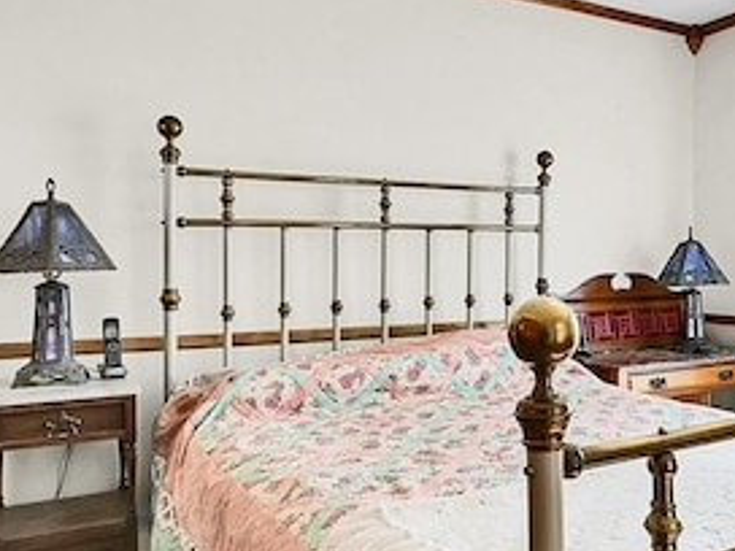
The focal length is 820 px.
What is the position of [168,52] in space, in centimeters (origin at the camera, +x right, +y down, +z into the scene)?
(-67, -79, 308)

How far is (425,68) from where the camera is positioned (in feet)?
11.3

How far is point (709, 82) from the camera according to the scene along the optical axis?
394 centimetres

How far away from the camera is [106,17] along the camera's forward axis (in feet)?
9.86

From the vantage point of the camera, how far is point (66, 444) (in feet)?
8.96

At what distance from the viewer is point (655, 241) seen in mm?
3958

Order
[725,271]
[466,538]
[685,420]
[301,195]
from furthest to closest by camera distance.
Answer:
[725,271] > [301,195] > [685,420] > [466,538]

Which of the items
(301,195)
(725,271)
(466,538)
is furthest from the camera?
(725,271)

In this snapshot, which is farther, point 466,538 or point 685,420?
point 685,420

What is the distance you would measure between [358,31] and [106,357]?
60.9 inches

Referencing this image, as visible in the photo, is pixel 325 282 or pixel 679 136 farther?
pixel 679 136

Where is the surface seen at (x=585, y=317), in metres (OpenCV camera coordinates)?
(1.05, 0.20, 3.79)

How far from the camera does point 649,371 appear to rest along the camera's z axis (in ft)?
10.8

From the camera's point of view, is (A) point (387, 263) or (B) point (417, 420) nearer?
(B) point (417, 420)

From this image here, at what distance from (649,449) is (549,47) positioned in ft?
10.1

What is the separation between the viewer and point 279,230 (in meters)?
3.22

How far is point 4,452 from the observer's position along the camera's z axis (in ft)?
8.58

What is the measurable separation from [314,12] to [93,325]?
141 cm

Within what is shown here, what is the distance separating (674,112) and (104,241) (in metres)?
2.74

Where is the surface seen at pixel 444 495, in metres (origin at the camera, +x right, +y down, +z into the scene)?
(0.17, 0.45, 1.69)

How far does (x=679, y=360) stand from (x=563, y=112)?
1272mm

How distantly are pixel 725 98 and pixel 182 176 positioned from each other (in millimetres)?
2611

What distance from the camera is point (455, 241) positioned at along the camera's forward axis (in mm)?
3516
